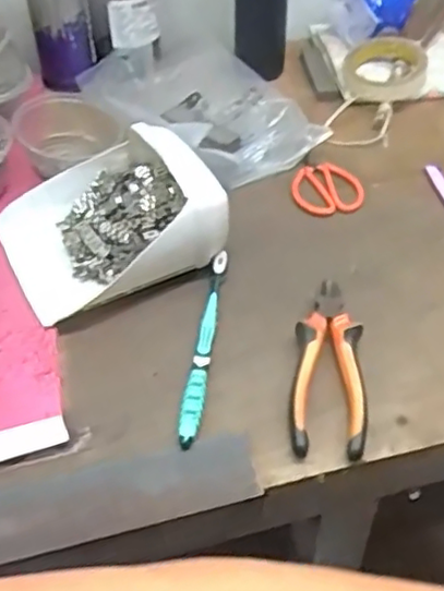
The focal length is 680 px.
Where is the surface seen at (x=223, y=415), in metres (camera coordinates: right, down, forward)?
(0.002, 0.088, 0.521)

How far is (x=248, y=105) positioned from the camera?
753mm

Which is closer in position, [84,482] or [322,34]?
[84,482]

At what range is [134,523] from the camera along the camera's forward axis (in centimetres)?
45.9

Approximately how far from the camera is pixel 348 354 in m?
0.522

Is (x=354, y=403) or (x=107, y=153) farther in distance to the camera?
(x=107, y=153)

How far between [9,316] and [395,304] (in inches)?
12.60

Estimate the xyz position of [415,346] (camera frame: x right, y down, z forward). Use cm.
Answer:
(15.6, 4.0, 54.4)

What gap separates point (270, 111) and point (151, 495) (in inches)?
17.81

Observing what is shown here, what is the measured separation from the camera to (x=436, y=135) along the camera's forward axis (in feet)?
2.408

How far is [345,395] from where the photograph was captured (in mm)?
521

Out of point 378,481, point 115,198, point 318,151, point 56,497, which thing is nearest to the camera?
point 56,497

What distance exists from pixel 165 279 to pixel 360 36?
44.5 centimetres

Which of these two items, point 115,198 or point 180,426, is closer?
point 180,426

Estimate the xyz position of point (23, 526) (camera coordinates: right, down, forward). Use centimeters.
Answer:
(-12.4, 14.3, 45.4)

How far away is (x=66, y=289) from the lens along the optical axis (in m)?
0.583

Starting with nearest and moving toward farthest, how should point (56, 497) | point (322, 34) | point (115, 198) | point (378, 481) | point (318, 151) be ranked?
1. point (56, 497)
2. point (378, 481)
3. point (115, 198)
4. point (318, 151)
5. point (322, 34)

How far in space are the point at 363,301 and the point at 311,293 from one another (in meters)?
0.046

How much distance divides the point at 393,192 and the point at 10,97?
15.88 inches

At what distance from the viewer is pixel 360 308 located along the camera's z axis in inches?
22.15

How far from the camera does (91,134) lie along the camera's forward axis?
27.91 inches

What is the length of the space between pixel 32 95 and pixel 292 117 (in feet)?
0.905

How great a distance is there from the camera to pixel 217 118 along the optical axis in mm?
761
